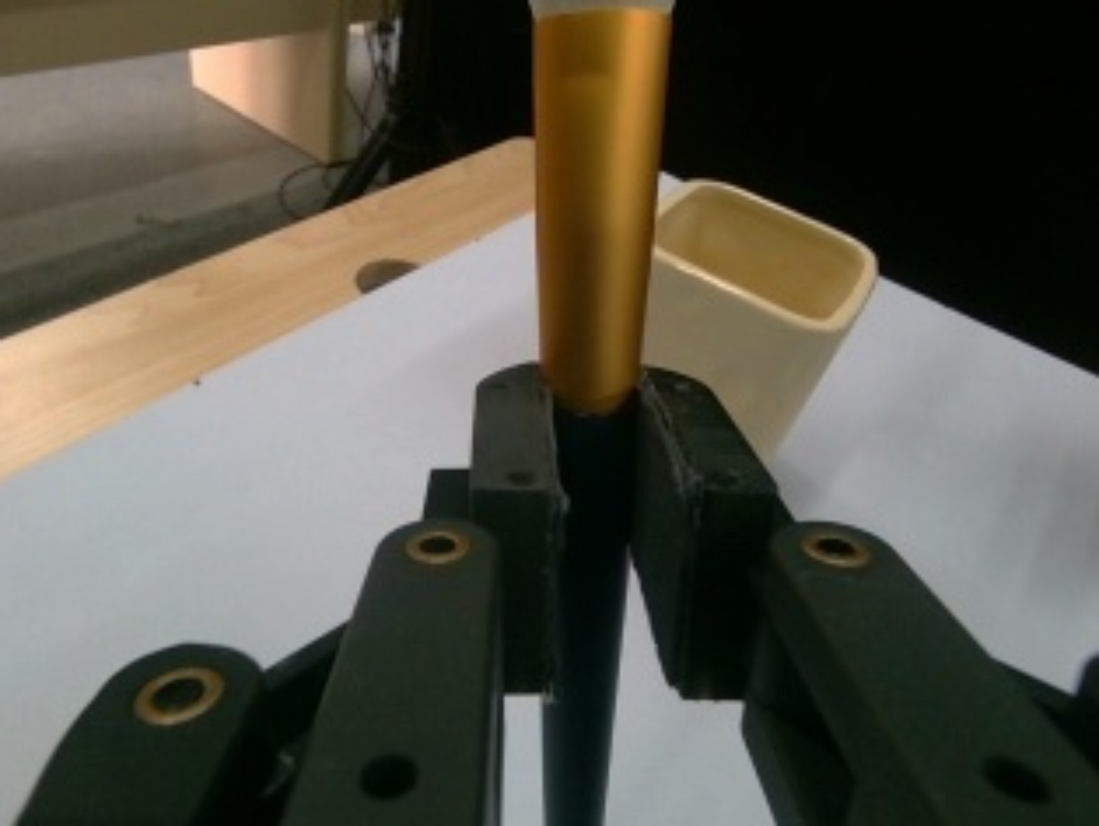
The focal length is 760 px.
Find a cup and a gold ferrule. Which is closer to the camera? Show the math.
Cup: pixel (761, 323), depth ≈ 25.4 cm
Gold ferrule: pixel (600, 47), depth ≈ 7.8 cm
Comparison: 7.8 < 25.4
Answer: gold ferrule
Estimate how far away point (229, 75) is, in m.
1.981
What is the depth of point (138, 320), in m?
0.389
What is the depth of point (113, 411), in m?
0.343
